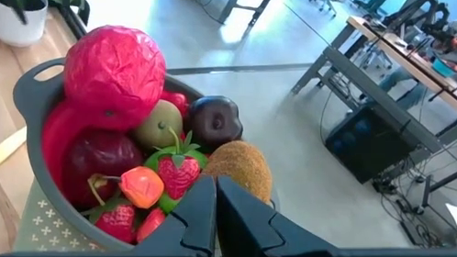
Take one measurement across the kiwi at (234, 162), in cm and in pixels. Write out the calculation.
Physical size: about 5.4 cm
Edges: (213, 152), (272, 180)
Size in pixels = sqrt((272 - 213)^2 + (180 - 152)^2) = 65 px
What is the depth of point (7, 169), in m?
0.402
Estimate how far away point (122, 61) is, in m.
0.214
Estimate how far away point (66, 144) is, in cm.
24.2
